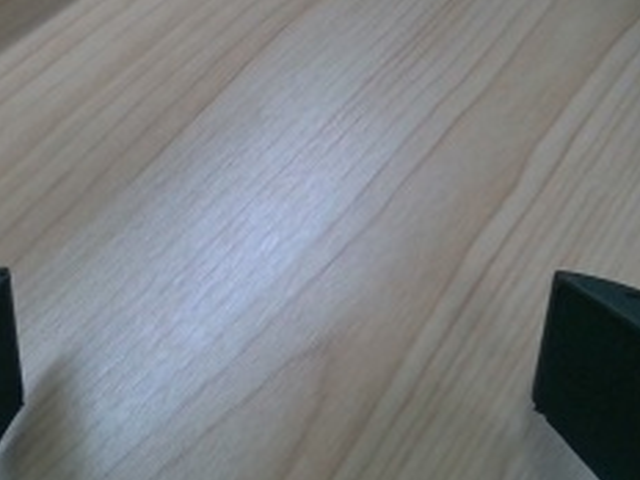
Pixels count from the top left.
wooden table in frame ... True.
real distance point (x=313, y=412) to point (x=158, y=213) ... 5.1 centimeters.
